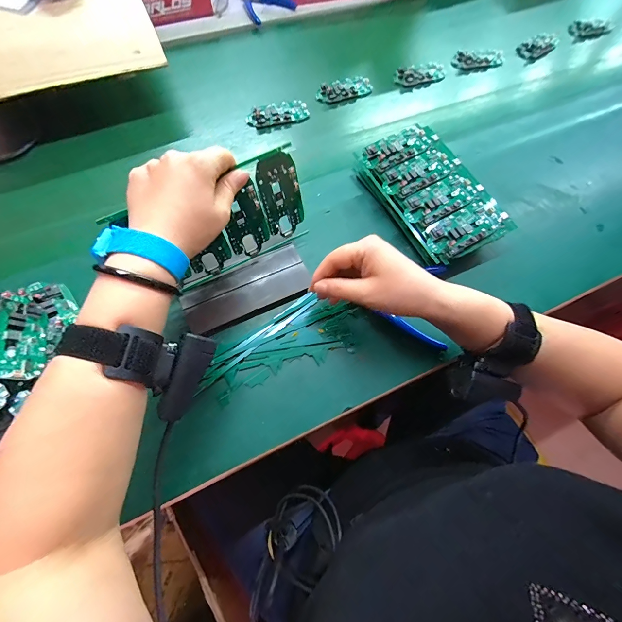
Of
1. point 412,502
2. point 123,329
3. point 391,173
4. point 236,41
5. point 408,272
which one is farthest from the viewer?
point 236,41

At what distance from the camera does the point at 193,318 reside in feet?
1.151

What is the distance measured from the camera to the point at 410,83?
540mm

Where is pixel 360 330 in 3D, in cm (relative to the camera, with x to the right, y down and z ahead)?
(5.7, 2.2, 36.0)

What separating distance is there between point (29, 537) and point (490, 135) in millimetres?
690

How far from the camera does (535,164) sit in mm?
478

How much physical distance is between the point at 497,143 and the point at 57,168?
0.660 metres

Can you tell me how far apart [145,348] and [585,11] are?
43.77 inches

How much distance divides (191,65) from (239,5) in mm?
172

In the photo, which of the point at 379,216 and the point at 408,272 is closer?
the point at 408,272

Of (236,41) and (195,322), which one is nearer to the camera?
(195,322)

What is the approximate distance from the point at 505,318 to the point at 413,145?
273 millimetres

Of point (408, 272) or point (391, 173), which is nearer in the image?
point (408, 272)

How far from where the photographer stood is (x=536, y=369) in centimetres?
29.0

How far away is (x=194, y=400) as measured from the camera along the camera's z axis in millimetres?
320

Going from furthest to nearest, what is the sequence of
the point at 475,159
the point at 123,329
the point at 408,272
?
the point at 475,159 → the point at 408,272 → the point at 123,329

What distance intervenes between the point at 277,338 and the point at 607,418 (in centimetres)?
31.2

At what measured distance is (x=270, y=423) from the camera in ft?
1.063

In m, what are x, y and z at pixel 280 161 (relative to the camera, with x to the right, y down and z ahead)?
(-0.031, -0.149, 0.313)

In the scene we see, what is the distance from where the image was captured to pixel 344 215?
1.433 ft

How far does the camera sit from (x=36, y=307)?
0.323 meters

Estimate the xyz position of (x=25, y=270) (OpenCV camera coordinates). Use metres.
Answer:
(-0.338, -0.048, 0.371)

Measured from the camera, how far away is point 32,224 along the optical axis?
0.397m
